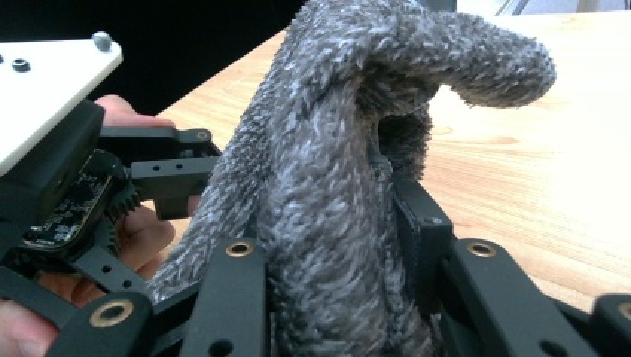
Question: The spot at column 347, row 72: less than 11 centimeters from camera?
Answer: Yes

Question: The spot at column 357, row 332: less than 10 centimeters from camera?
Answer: Yes

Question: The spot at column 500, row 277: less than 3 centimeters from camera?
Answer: No

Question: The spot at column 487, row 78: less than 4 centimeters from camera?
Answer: No

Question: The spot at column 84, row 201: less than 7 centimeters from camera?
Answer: No

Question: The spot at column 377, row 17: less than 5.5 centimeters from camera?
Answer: No

